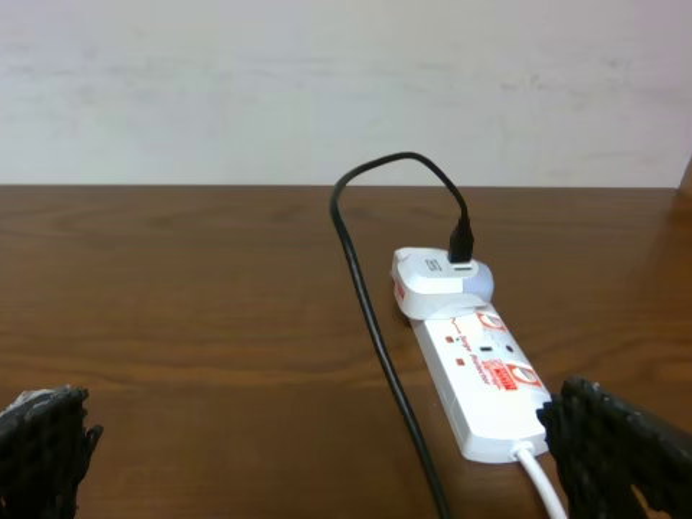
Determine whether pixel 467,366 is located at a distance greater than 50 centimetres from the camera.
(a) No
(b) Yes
(a)
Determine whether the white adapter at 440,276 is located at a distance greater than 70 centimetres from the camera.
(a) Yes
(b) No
(b)
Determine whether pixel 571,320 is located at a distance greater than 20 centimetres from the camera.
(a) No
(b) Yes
(b)
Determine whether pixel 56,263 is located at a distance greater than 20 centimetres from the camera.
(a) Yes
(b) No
(a)
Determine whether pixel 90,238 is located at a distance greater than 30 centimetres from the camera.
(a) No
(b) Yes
(b)
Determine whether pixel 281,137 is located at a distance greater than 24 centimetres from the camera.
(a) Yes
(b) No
(a)
